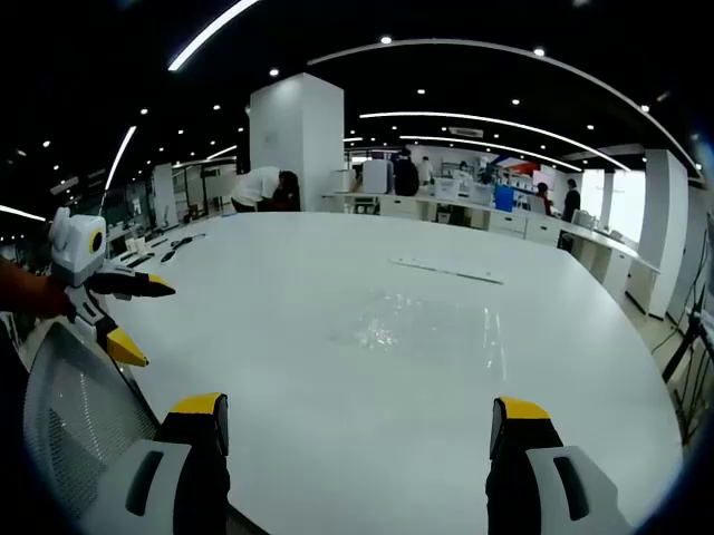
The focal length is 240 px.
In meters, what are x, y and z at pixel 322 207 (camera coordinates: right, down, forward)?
(-0.432, -0.982, 2.796)

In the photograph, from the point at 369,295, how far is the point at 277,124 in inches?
116.29

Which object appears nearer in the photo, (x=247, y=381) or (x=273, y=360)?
(x=247, y=381)

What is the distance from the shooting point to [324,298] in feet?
1.466

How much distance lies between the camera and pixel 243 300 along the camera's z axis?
436mm

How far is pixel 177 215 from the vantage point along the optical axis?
4.442 m

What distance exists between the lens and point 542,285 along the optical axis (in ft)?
1.622

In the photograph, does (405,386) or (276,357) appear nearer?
(405,386)

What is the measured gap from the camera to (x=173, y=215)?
14.219 ft

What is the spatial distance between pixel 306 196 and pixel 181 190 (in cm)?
454.1

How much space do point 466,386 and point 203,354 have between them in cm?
36.3

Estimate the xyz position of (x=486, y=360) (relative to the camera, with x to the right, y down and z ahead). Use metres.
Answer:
(0.180, 0.103, 0.283)

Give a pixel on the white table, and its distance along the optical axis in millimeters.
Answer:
[312, 368], 283 millimeters

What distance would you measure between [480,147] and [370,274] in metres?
6.594

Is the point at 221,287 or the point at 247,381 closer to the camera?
the point at 247,381

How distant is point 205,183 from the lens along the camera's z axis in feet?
15.952

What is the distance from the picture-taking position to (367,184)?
8.017ft

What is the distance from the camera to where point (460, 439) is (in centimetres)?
18.2
